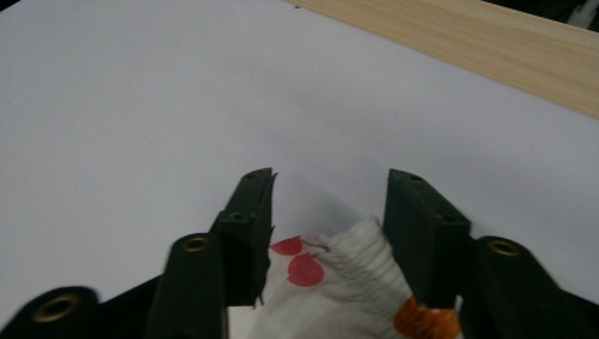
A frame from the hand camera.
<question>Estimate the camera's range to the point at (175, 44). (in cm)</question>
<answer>Around 19.9 centimetres.</answer>
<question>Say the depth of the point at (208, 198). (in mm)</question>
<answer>Roughly 139 millimetres from the viewpoint.</answer>
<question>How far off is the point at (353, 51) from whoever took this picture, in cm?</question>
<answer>About 17.7 centimetres from the camera.</answer>
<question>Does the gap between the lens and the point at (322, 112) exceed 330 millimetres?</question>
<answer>no</answer>
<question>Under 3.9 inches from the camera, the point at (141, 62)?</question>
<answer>no</answer>
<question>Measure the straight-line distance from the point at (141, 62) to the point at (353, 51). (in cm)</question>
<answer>Around 13.2 centimetres.</answer>
